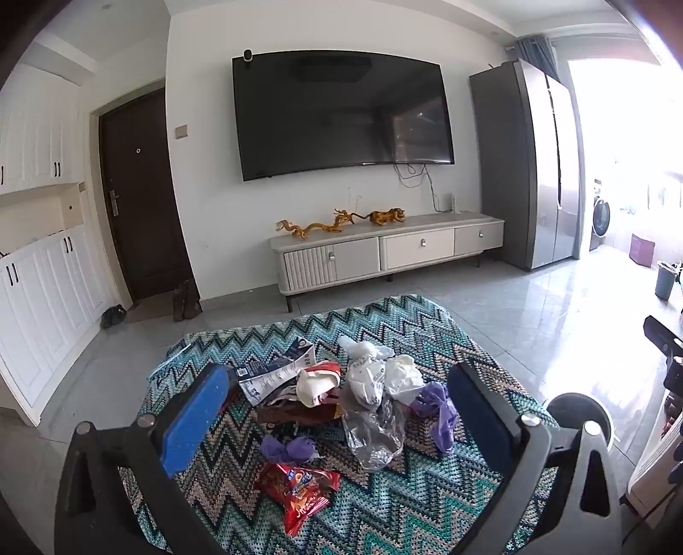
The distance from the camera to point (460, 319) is 1304 mm.
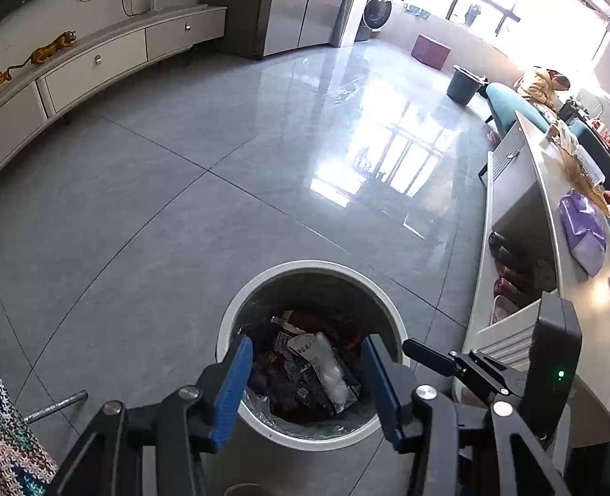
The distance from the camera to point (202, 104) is 1033 mm.
